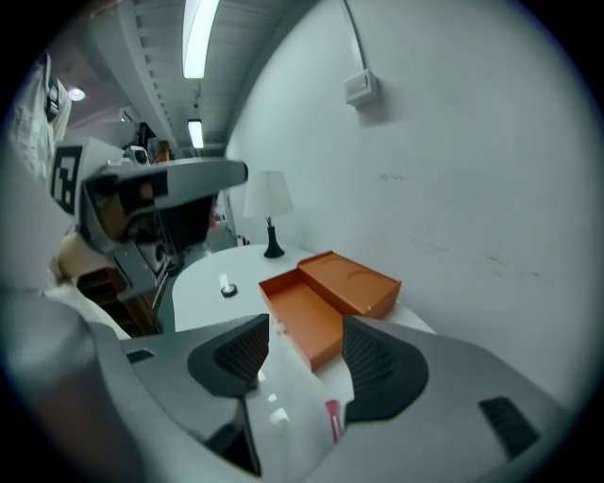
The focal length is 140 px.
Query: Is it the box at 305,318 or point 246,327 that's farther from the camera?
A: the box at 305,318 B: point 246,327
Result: A
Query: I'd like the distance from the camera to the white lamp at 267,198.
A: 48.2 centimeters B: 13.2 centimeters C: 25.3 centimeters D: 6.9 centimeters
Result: A
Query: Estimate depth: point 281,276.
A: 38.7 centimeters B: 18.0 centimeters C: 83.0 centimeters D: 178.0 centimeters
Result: A
